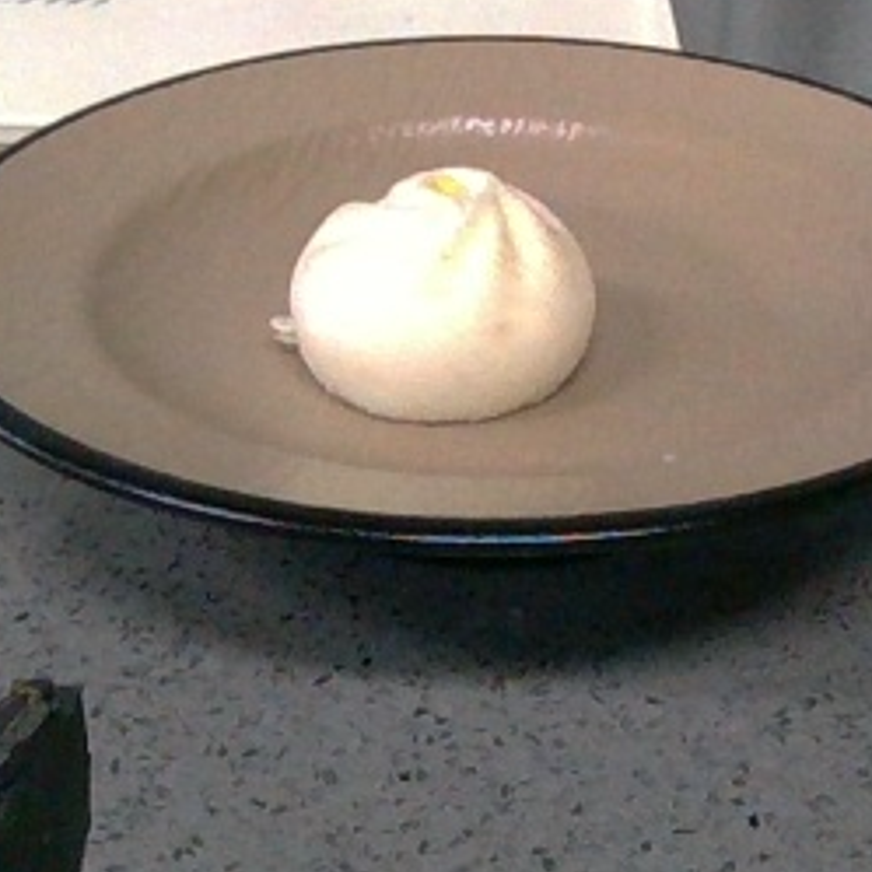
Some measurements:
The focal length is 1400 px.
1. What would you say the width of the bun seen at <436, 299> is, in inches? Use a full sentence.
The real-world width of the bun seen at <436, 299> is close to 2.2 inches.
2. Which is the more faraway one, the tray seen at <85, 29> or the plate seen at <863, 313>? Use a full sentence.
Depth comparison of the tray seen at <85, 29> and the plate seen at <863, 313>: the farther is the tray.
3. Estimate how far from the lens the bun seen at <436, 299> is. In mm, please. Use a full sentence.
The range from the camera to the bun seen at <436, 299> is 247 millimeters.
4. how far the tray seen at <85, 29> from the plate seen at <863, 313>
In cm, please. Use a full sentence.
The segment joining the tray seen at <85, 29> and the plate seen at <863, 313> has a length of 39.8 centimeters.
